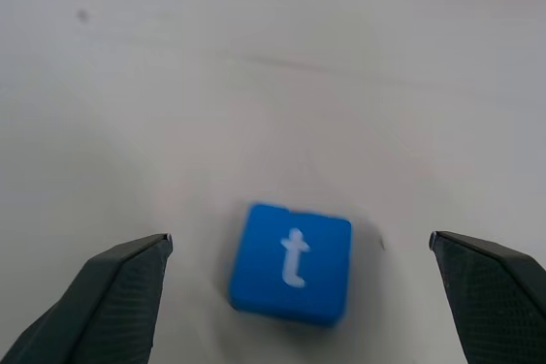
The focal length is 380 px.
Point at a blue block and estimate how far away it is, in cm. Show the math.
Location: (292, 262)
Edge pixels: (238, 255), (348, 275)
Size in the image = √((348 - 238)² + (275 - 255)²) = 112 px
True size ≈ 3.1 cm
Depth = focal length × true size / size in the image = 380 × 3.1 / 112 = 10.5 cm
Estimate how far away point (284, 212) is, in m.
0.113
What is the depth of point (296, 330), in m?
0.105
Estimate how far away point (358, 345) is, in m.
0.102
